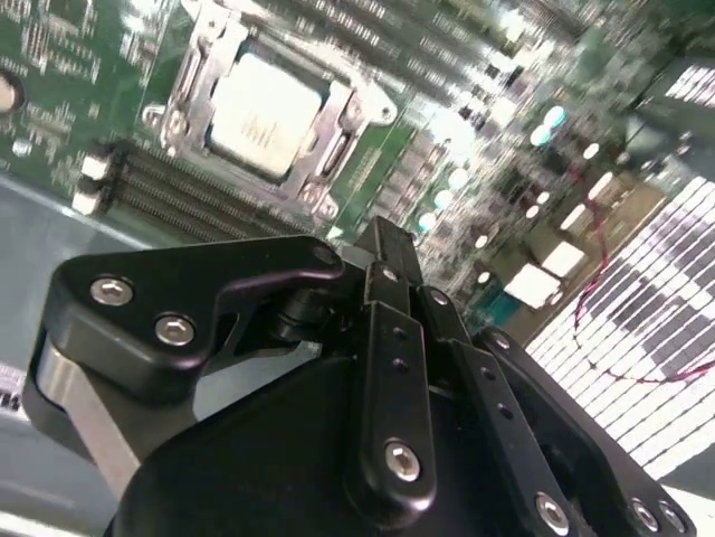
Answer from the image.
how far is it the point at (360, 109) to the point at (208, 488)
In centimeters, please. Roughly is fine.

18

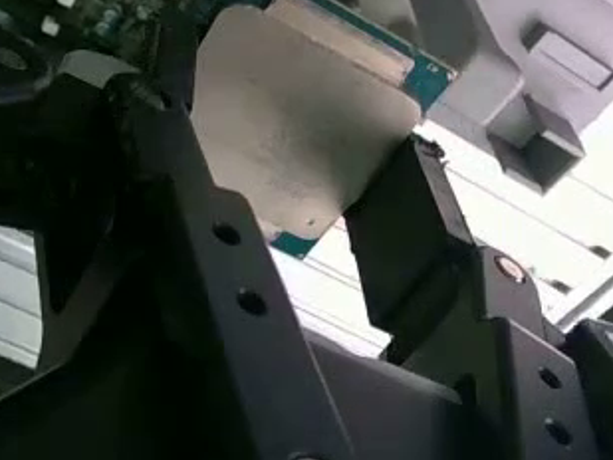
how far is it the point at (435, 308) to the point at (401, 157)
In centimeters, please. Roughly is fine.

3

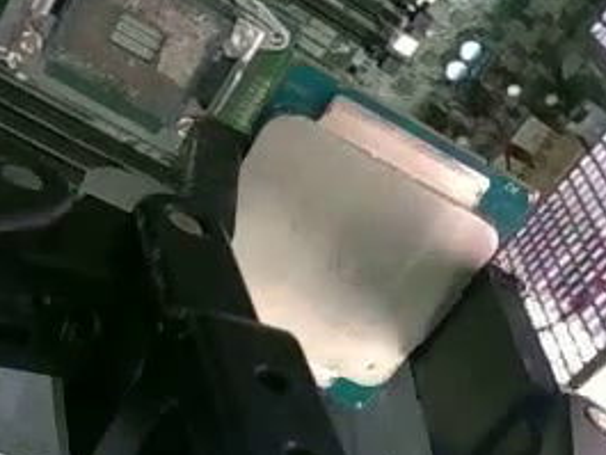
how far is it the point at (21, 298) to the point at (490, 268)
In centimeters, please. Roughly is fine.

8

